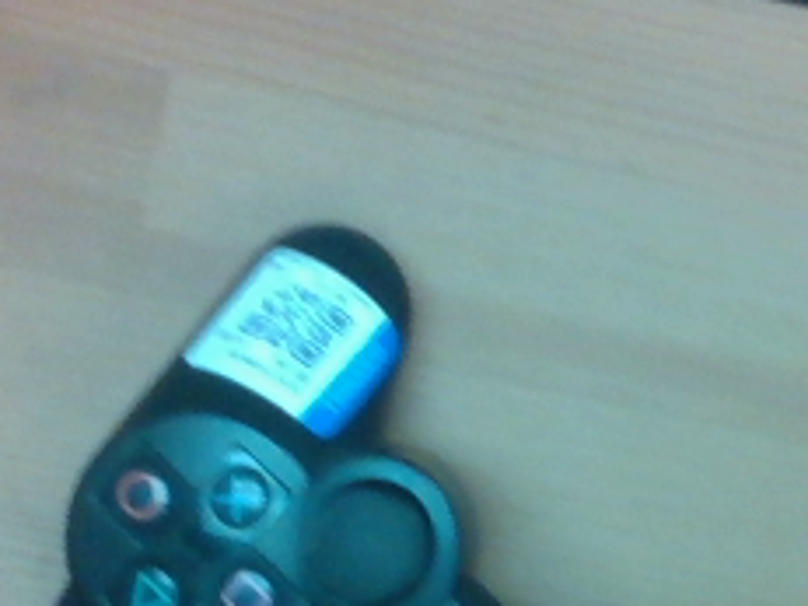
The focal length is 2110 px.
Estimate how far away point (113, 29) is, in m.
0.416
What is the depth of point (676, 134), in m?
0.416
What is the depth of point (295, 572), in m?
0.364
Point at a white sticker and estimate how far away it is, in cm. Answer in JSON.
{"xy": [299, 334], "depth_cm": 37.8}
